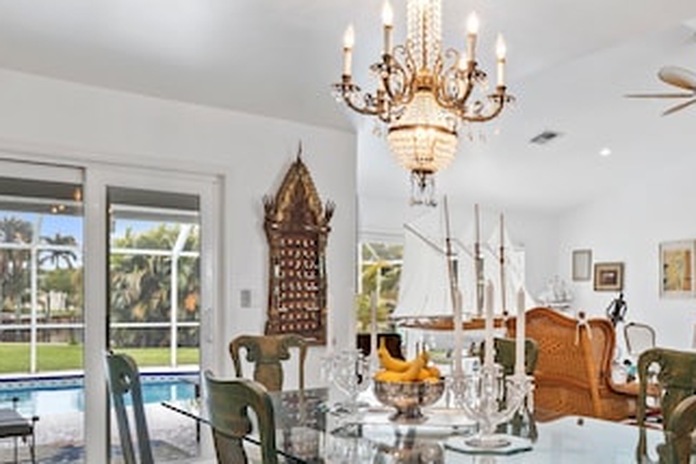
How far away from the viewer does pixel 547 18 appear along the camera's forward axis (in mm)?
3548

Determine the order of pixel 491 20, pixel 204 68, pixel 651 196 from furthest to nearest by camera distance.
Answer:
pixel 651 196 → pixel 204 68 → pixel 491 20

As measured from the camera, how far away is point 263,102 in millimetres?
4783

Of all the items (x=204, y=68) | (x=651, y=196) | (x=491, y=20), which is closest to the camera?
(x=491, y=20)

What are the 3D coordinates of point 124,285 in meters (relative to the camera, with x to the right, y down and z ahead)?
(-1.30, 0.33, 4.62)

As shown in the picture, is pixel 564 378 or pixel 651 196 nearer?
pixel 564 378

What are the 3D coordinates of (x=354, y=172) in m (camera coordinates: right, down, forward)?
(0.07, -0.42, 5.32)

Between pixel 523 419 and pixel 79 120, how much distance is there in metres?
3.11

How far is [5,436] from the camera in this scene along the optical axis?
4331mm

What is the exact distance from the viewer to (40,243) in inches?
176

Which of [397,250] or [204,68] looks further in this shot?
[397,250]

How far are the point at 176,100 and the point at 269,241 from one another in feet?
3.31

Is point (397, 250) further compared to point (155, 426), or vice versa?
point (397, 250)

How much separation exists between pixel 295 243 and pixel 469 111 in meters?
2.04

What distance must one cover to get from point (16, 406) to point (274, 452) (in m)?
3.25

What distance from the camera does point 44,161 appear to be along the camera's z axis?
4388 millimetres

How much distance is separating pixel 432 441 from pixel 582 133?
239 inches

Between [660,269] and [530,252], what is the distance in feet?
6.48

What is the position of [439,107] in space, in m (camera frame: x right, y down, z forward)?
(0.35, -0.47, 2.79)

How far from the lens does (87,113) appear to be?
4.46 meters

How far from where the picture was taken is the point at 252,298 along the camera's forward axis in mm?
4826

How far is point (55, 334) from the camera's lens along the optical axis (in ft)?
14.7

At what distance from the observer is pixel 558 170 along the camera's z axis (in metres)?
8.73
